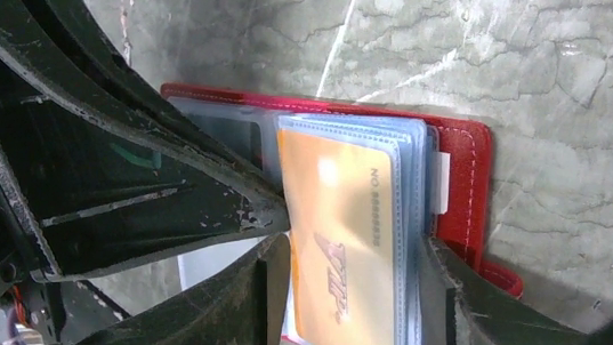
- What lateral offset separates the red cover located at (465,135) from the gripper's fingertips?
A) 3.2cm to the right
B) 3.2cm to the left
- A
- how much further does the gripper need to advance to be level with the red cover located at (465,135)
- 1.9cm.
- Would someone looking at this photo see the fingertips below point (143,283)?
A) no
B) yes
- A
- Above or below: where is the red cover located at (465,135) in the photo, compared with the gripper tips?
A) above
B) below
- A
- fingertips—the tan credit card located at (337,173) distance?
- 2.4cm.
